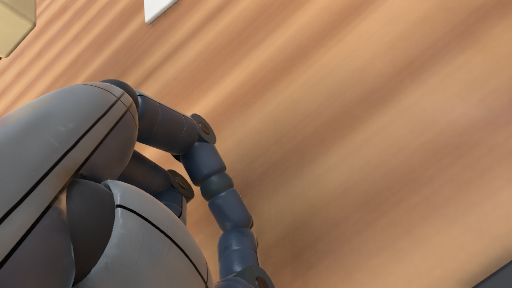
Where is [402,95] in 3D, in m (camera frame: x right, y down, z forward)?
(0.063, -0.021, 0.168)

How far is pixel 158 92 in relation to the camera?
280 millimetres

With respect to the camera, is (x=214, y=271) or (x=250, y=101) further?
(x=250, y=101)

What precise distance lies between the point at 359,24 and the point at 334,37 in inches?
0.54

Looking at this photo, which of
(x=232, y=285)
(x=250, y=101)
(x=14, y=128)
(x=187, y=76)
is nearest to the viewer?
(x=14, y=128)

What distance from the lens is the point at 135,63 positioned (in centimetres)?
31.8

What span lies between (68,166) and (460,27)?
6.32 inches

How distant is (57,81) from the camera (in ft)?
1.298

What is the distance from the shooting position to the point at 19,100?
0.435 m

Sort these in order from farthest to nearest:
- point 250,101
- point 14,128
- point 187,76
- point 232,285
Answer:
point 187,76, point 250,101, point 232,285, point 14,128

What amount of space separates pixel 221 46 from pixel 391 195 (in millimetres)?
155

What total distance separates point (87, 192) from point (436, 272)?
11.4 centimetres

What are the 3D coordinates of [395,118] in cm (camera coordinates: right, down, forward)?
(5.9, -1.1, 16.6)

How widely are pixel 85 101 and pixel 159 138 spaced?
0.044 m

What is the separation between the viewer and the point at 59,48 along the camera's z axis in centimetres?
43.3

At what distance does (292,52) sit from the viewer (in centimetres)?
21.9

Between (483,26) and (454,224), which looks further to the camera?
(483,26)

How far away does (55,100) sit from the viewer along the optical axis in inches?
3.82

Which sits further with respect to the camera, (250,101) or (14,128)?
(250,101)

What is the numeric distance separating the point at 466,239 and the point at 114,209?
0.113 metres

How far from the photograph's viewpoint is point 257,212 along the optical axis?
0.186 metres

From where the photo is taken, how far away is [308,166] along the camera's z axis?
18.0 centimetres

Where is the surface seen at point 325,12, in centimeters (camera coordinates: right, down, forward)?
(3.8, -7.2, 21.7)
